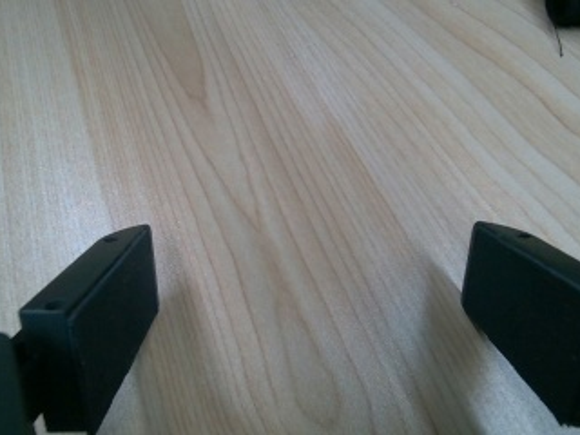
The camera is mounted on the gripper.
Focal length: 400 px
the spot at pixel (497, 299) vs the spot at pixel (571, 178), which is further away
Options: the spot at pixel (571, 178) | the spot at pixel (497, 299)

the spot at pixel (571, 178)

How much deeper does the spot at pixel (69, 31) sit in the image than the spot at pixel (303, 345)?
Options: 1.4 cm | 0.7 cm | 5.3 cm | 2.8 cm

5.3 cm

Camera distance of the spot at pixel (191, 200)?
Options: 5.8 cm | 11.5 cm

11.5 cm

How far would I have to move to get from the spot at pixel (303, 345) to the spot at pixel (571, 178) in a straight line?
Options: 18.0 cm | 9.7 cm

9.7 cm

Is the spot at pixel (385, 368) further back in the scene than the spot at pixel (544, 42)?
Options: No | Yes

No

I'd like to know the distance between the spot at pixel (544, 42) and the spot at pixel (497, 299).
Options: 8.1 cm | 12.5 cm

12.5 cm

